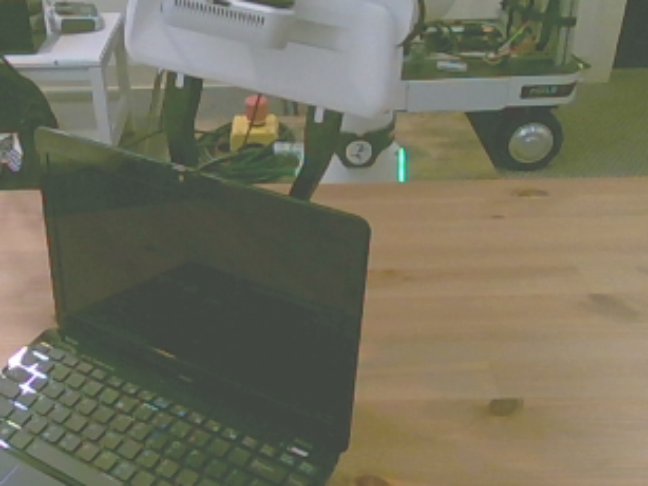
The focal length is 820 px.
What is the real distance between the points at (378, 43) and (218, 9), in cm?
11.5
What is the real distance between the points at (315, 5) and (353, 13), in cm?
2.6
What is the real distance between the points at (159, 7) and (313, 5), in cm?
11.5
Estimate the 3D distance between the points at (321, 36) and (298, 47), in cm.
1.7
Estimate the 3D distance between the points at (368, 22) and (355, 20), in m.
0.008
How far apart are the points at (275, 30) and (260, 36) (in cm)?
1.1
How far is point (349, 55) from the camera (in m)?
0.53
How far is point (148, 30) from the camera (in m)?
0.58
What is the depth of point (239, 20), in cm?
55.6
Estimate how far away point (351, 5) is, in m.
0.52
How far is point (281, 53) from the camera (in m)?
0.55
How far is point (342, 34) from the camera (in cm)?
52.9
